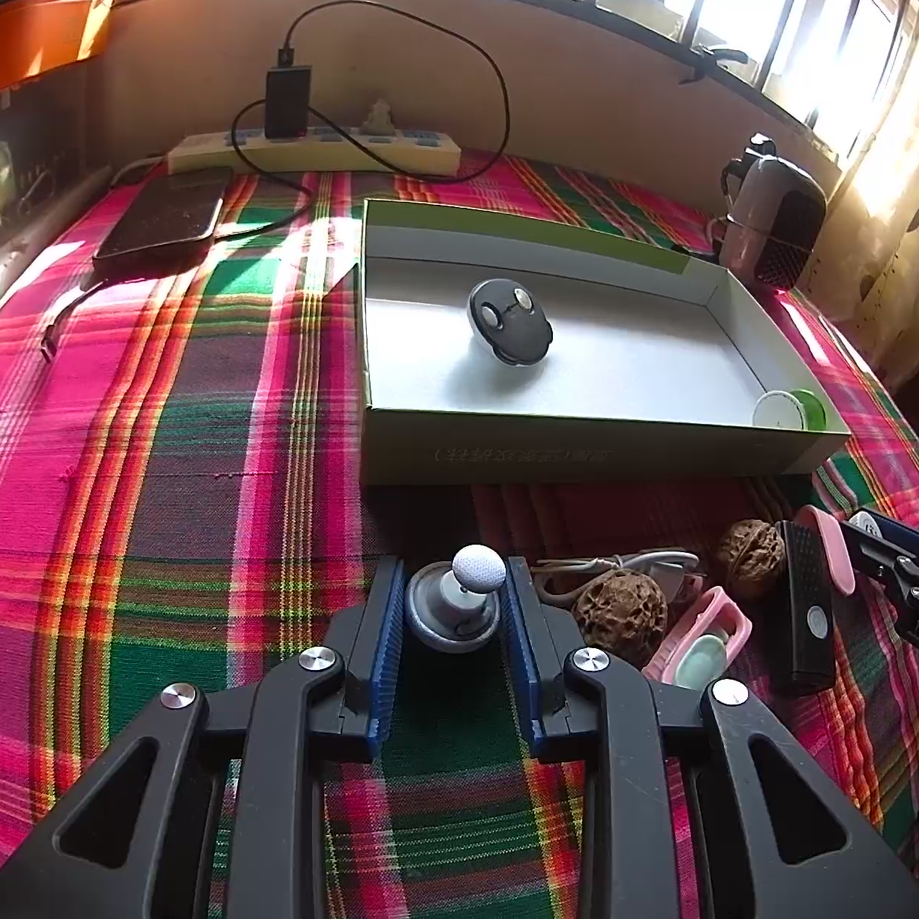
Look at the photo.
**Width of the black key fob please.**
4.2 cm.

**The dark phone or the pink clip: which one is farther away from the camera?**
The dark phone.

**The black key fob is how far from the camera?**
18.4 cm.

